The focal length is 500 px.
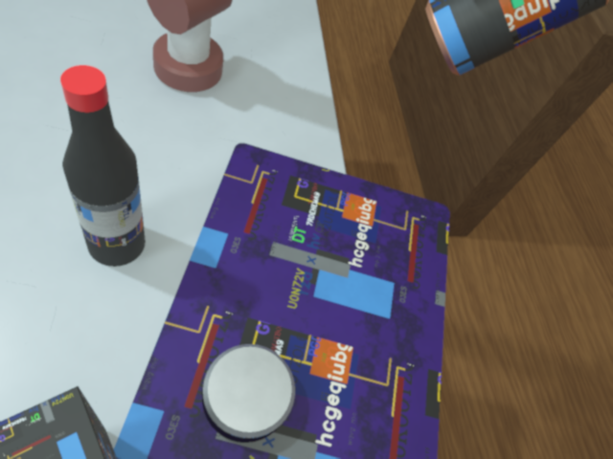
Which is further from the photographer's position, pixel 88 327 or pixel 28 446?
pixel 88 327

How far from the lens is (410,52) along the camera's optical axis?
67.81 inches

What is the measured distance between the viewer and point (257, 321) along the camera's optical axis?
52.6 centimetres

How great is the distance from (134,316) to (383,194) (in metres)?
0.34

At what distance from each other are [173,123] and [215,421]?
0.39 metres

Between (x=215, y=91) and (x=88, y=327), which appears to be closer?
(x=88, y=327)

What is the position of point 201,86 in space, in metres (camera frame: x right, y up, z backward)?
(-0.143, 0.196, -0.676)

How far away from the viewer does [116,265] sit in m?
0.53

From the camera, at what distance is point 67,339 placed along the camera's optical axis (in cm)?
47.8

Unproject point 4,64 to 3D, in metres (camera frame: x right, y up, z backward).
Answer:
(-0.390, 0.213, -0.639)

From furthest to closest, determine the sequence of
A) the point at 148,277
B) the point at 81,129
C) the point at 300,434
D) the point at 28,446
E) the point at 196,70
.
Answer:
1. the point at 196,70
2. the point at 148,277
3. the point at 300,434
4. the point at 81,129
5. the point at 28,446

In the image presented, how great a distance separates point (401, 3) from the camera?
2.16 metres

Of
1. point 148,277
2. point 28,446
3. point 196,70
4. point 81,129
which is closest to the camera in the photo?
point 28,446

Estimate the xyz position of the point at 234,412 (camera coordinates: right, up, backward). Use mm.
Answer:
(-64, -163, -440)

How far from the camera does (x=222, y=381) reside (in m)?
0.45

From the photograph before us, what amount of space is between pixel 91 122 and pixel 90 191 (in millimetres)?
69

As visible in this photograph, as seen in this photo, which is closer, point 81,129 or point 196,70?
point 81,129

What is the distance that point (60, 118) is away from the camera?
0.61 meters

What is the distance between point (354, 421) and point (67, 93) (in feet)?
1.27

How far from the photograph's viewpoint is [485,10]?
373mm

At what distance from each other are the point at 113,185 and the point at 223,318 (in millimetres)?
183

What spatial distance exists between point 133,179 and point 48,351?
0.19 metres

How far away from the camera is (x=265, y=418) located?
1.454 ft
